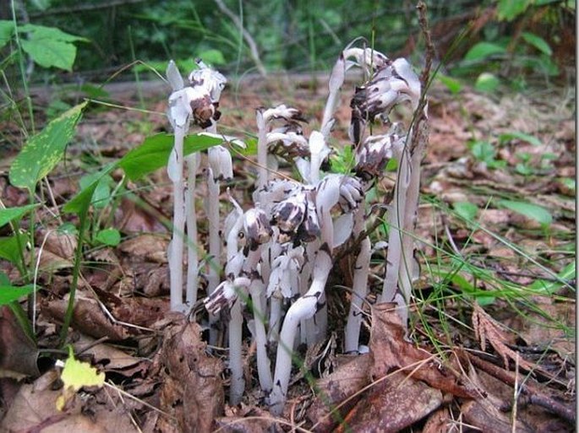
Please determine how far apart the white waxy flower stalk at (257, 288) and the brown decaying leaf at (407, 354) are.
8.7 cm

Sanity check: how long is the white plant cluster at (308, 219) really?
20.1 cm

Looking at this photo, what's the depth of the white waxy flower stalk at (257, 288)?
48.5 cm

